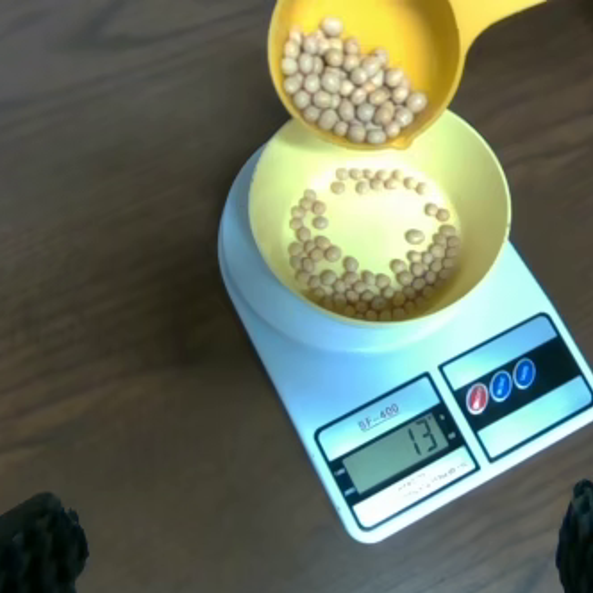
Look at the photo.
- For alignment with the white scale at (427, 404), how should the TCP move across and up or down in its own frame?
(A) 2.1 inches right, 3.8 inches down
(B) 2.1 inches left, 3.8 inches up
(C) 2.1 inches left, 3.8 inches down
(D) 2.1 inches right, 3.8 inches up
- A
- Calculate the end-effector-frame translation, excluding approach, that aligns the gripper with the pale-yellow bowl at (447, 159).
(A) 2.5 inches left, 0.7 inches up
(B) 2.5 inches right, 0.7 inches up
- B
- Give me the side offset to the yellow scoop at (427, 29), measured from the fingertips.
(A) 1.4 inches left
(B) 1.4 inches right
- B
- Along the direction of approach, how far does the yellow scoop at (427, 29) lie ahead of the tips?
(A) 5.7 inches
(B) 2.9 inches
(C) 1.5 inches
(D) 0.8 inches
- A
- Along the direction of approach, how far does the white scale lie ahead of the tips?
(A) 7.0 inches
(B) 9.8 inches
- A
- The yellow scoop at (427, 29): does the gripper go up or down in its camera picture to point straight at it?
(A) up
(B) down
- A
